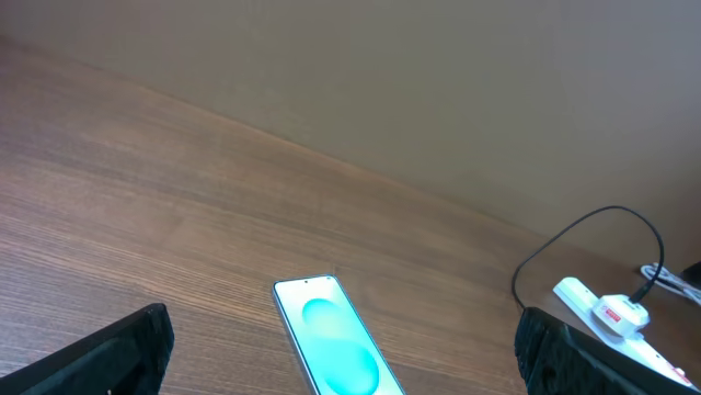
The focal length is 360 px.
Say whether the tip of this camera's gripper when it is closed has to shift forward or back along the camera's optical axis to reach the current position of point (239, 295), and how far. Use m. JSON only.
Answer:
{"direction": "forward", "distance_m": 0.211}

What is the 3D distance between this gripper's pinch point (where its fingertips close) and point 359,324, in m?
0.240

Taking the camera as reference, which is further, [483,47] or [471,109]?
[471,109]

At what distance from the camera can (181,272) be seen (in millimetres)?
301

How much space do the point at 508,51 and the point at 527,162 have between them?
0.206 metres

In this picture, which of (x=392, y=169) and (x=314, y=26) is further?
(x=392, y=169)

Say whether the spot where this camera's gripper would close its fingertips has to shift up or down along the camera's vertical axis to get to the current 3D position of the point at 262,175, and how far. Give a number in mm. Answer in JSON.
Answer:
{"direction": "up", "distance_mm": 66}

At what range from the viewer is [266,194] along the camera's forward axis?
45.1cm

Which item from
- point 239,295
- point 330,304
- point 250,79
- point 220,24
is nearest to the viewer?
point 239,295

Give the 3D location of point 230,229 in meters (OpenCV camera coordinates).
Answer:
(-0.126, 0.033, 0.370)

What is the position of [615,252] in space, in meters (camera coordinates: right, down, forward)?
(0.573, 0.118, 0.762)

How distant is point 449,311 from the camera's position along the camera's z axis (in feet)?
1.325

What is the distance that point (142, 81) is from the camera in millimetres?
557

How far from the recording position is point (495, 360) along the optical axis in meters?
0.366

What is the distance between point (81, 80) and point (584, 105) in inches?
30.88

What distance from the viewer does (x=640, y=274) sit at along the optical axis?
770 mm

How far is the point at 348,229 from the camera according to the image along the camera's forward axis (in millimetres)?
459

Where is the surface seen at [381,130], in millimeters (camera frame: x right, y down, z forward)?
(52, -117, 608)

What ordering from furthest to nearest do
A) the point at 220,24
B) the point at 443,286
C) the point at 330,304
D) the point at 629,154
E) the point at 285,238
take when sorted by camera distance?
the point at 629,154, the point at 220,24, the point at 443,286, the point at 285,238, the point at 330,304

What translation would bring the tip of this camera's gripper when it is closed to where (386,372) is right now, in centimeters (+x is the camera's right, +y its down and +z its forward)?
(3.0, 10.8, 19.4)

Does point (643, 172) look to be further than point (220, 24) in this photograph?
Yes

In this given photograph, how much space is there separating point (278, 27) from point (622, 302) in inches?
24.18

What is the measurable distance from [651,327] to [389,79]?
58.8 centimetres

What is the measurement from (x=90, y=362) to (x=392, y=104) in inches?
22.26

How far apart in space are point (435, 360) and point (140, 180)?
35.2cm

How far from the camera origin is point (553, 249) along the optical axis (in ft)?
2.249

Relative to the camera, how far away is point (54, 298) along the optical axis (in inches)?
9.50
